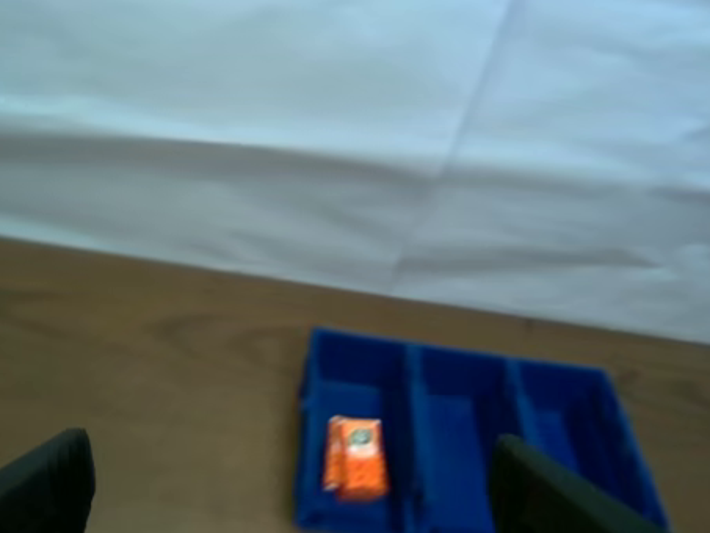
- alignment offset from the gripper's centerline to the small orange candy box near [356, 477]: right 4.9 cm / down 27.6 cm
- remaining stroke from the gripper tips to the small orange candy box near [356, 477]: 24.7 cm
